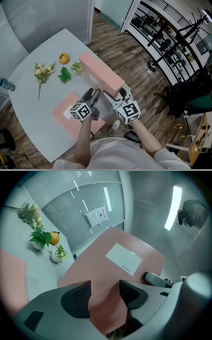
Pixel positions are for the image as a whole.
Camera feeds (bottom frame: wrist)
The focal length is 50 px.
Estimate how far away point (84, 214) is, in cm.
73.5
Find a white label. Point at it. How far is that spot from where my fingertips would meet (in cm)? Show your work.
Where the fingertips would meet: pixel (109, 279), depth ~ 11.0 cm
White label: pixel (124, 258), depth ~ 9.2 cm
Forward = object depth - fingertip depth = 9.2 - 11.0 = -1.8 cm
Right of the fingertips ~ 2.7 cm
Down from the fingertips ~ -4.9 cm
Distance = sqrt(forward**2 + right**2 + down**2) = sqrt((-1.8)**2 + 2.7**2 + (-4.9)**2) = 5.9 cm
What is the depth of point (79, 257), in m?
0.100
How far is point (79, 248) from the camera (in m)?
1.132
